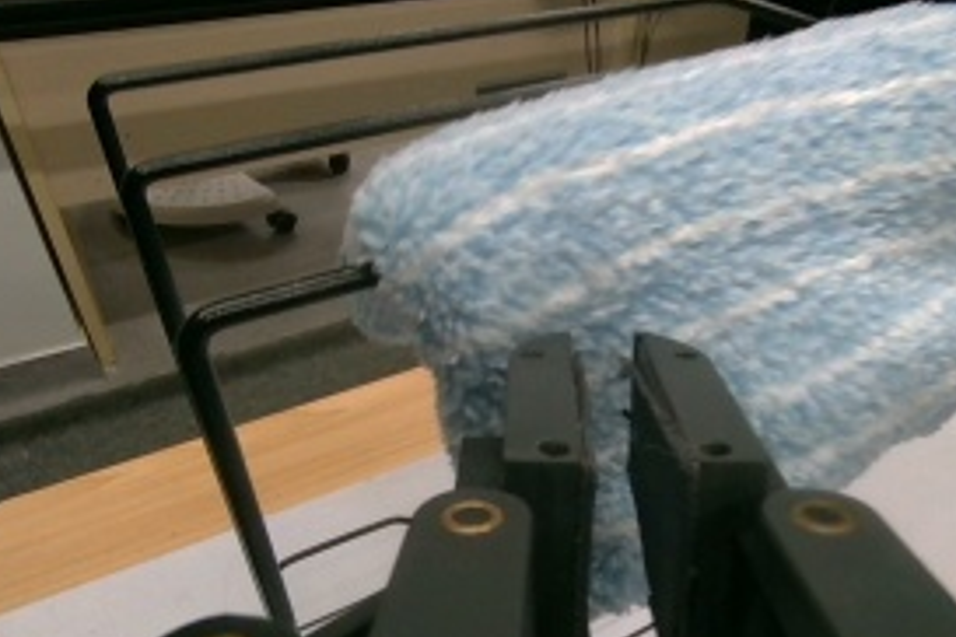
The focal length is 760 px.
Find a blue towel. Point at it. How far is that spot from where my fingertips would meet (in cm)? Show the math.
Where the fingertips would meet: at (587, 404), depth ≈ 11.4 cm
Blue towel: at (726, 229), depth ≈ 13.5 cm
Forward = object depth - fingertip depth = 13.5 - 11.4 = 2.1 cm
Right of the fingertips ≈ 2.7 cm
Down from the fingertips ≈ -3.0 cm
Total distance = √(forward² + right² + down²) = √(2.1² + 2.7² + (-3.0)²) = 4.5 cm
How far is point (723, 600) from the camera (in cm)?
7.6
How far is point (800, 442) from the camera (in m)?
0.134
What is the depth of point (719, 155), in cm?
13.8
